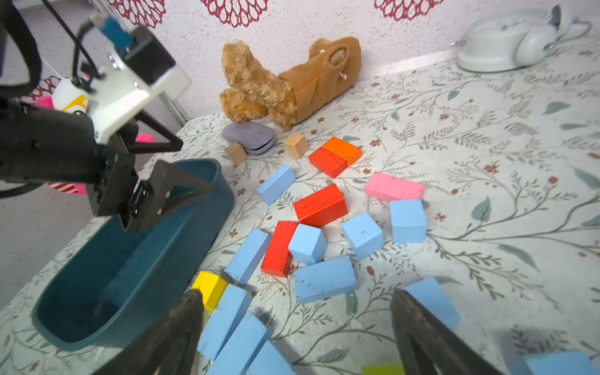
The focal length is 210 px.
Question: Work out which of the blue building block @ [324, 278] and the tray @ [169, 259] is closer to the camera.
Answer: the blue building block

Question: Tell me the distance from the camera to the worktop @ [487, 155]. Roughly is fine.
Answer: approximately 25 centimeters

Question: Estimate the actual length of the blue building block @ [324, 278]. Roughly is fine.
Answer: approximately 6 centimeters

